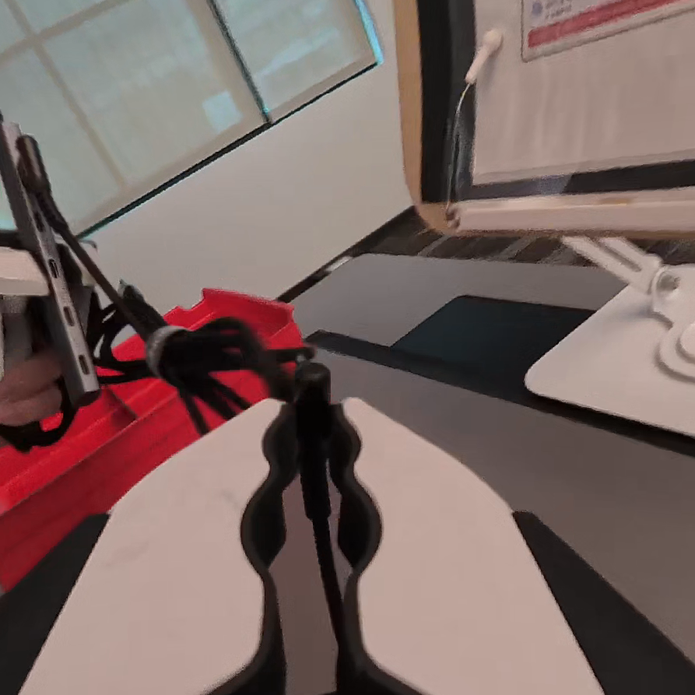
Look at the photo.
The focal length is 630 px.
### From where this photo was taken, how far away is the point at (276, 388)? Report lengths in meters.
The camera is 0.150 m from the point at (276, 388).

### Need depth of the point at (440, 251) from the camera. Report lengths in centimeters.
That's 301.0 cm.

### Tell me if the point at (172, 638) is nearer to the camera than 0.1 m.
Yes.

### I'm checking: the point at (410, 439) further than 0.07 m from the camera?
Yes.

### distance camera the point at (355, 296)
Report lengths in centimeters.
Its depth is about 76.5 cm.

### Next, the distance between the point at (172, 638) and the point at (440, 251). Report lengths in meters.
The distance is about 3.003 m.

